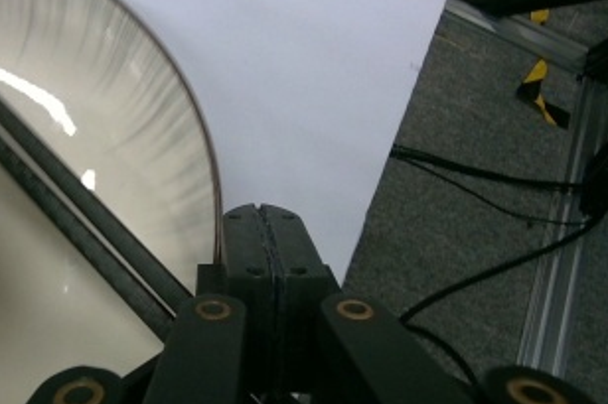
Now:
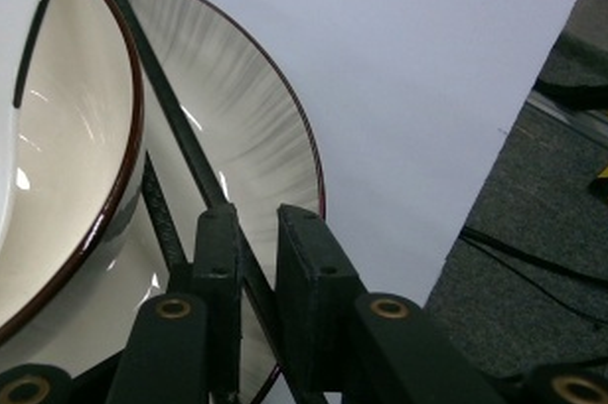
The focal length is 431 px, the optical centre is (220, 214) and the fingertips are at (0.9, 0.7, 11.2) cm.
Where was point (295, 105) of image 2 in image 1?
[176, 75]
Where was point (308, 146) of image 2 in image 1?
[195, 121]
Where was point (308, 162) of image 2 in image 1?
[199, 140]
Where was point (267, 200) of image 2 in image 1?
[161, 187]
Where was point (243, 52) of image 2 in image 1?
[111, 19]
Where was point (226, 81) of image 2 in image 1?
[100, 54]
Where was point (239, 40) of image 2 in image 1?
[104, 5]
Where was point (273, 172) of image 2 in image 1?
[162, 157]
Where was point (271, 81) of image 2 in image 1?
[146, 51]
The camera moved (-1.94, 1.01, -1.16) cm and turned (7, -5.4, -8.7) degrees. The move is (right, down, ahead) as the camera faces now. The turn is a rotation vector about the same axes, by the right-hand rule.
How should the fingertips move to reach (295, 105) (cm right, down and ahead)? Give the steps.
In image 1: (176, 75)
Lens distortion: small
With the camera's turn undone = (176, 75) rotated by (-7, 5.4, 8.7) degrees = (234, 130)
Disparity in x = 234 - 295 = -61 px
Pixels from centre = 234 - 220 = 14 px
Depth = (focal length · move right - pixels from centre · move ahead) / disparity = (431 · (-1.94) - 14 · (-1.16)) / (-61) = (-836.14 - (-16.24)) / (-61) = -819.9 / (-61) = 13.4 cm
Right of the camera = (x - centre x) · depth / focal length = (295 - 220) · 13.4 / 431 = 2.3 cm
Down from the camera = (y - centre y) · depth / focal length = (105 - 214) · 13.4 / 431 = -3.4 cm
From the fingertips = (right, down, depth) - fingertips = (2.3, -3.4, 13.4) - (0.9, 0.7, 11.2) = (1.4, -4.1, 2.2) cm
If I closed now, would that point be between the fingertips? no
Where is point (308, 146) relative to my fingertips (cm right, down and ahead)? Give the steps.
In image 1: (195, 121)
Lens distortion: small
With the camera's turn undone = (195, 121) rotated by (-7, 5.4, 8.7) degrees = (246, 175)
Disparity in x = 246 - 308 = -62 px
Pixels from centre = 246 - 220 = 26 px
Depth = (focal length · move right - pixels from centre · move ahead) / disparity = (431 · (-1.94) - 26 · (-1.16)) / (-62) = (-836.14 - (-30.16)) / (-62) = -805.98 / (-62) = 13.0 cm
Right of the camera = (x - centre x) · depth / focal length = (308 - 220) · 13.0 / 431 = 2.7 cm
Down from the camera = (y - centre y) · depth / focal length = (146 - 214) · 13.0 / 431 = -2.1 cm
From the fingertips = (right, down, depth) - fingertips = (2.7, -2.1, 13.0) - (0.9, 0.7, 11.2) = (1.8, -2.8, 1.8) cm
If I closed now, would that point be between the fingertips? no
